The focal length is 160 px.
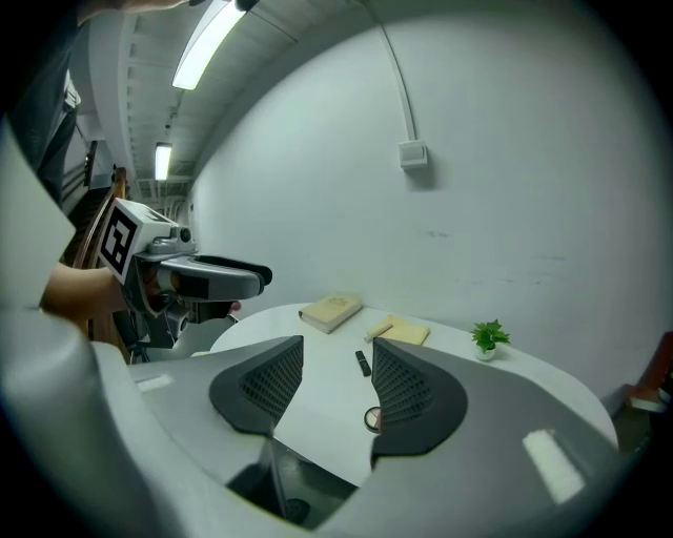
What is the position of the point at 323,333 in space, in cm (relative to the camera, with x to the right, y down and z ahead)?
(-5.4, 24.1, 52.1)

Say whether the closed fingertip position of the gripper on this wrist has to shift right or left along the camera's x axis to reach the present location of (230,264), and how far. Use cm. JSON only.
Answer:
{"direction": "left", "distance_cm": 13.8}

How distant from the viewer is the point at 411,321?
1.793ft

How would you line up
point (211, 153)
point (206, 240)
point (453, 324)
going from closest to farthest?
point (453, 324) → point (211, 153) → point (206, 240)

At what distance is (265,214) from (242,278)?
0.986m

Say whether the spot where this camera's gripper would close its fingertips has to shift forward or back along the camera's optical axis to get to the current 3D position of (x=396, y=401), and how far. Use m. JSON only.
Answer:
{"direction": "back", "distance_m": 0.038}

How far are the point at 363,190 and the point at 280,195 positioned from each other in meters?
0.518

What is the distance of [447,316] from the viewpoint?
50.2cm

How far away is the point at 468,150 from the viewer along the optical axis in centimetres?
35.4

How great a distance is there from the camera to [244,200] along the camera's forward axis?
108.4 cm

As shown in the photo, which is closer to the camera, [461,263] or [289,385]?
[289,385]

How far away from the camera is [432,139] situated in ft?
1.319

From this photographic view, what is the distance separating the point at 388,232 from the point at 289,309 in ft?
1.767

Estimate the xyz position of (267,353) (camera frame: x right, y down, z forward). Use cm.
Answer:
(-3.5, 4.4, 6.8)

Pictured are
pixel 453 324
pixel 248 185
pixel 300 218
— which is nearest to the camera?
pixel 453 324

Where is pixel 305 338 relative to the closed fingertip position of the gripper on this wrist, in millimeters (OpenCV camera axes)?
(-105, 197, 389)

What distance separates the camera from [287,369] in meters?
0.079

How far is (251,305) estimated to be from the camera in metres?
1.380

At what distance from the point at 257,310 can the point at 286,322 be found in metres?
0.948

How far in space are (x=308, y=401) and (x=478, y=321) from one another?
1.946 ft

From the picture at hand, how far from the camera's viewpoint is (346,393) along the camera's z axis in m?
0.295

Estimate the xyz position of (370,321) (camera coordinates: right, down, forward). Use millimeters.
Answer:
(121, 217, 578)

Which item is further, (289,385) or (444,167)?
(444,167)

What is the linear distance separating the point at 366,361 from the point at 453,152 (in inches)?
26.70

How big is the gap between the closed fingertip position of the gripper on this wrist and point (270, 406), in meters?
0.057

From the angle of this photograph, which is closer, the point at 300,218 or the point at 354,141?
the point at 354,141

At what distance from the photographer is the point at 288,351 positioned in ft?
0.262
